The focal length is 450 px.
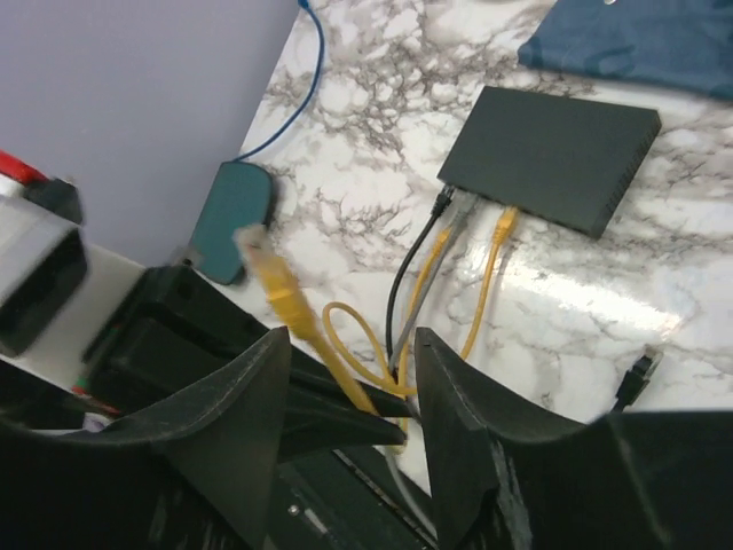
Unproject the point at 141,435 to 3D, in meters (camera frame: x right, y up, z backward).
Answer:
(-0.033, -0.023, -0.065)

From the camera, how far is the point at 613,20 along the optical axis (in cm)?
37.5

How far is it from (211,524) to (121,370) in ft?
0.362

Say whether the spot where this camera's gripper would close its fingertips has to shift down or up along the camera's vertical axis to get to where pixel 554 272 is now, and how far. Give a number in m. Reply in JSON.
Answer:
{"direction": "up", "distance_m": 0.024}

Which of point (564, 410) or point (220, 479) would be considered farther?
point (564, 410)

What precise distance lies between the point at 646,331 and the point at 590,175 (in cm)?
12.2

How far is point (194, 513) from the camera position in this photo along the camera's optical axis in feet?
0.221

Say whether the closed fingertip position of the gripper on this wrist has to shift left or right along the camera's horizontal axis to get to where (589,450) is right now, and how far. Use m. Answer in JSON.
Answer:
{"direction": "right", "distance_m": 0.025}

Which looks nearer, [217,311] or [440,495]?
[440,495]

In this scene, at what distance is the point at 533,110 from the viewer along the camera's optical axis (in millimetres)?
386

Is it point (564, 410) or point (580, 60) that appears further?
point (580, 60)

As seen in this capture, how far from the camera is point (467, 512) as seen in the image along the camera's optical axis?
0.229 feet

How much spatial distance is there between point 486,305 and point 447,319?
0.132 feet

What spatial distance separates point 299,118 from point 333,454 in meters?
0.469

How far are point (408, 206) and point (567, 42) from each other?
0.208 m

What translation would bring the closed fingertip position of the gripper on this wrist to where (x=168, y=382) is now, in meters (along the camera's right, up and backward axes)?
(-0.071, -0.020, -0.022)

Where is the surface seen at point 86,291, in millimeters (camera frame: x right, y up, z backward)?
(-111, -6, -174)

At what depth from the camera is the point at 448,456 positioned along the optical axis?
8.5 centimetres

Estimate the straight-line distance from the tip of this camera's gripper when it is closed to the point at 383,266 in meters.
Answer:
0.341

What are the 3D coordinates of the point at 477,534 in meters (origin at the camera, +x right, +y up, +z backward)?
(0.017, -0.041, -0.072)

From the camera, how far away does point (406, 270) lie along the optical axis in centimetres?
46.6

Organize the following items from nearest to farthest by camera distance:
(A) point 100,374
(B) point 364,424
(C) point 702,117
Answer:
(A) point 100,374 < (B) point 364,424 < (C) point 702,117

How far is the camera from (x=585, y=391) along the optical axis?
0.330 metres

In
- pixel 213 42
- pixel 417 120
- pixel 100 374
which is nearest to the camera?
pixel 100 374

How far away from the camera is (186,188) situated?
2.469ft

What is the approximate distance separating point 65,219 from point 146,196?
2.097ft

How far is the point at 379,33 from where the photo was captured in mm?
592
